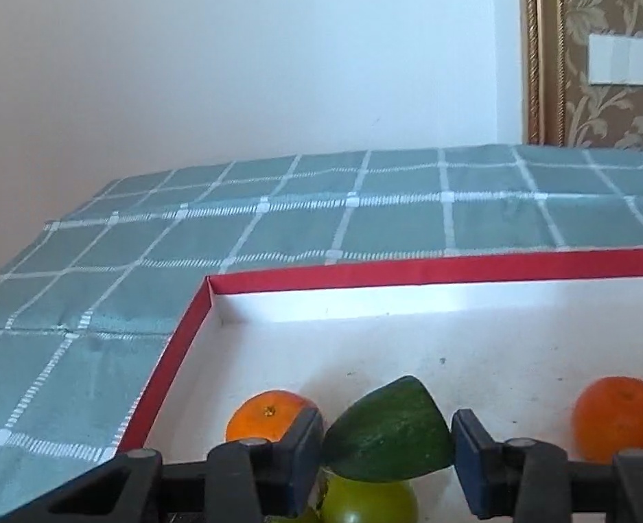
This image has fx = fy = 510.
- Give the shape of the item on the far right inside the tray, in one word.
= Round
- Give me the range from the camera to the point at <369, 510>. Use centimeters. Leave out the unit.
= 16.1
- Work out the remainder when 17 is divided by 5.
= It is 2
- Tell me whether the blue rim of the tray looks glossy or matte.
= The tray's rim is red, not blue.
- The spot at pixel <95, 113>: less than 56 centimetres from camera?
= no
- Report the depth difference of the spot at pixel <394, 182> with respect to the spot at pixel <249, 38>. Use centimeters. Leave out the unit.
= -24.7
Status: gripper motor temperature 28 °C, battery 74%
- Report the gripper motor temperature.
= The gripper motor temperature is 28 °C.
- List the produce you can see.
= Two orange fruits, a dark green one, yellow-green round produce
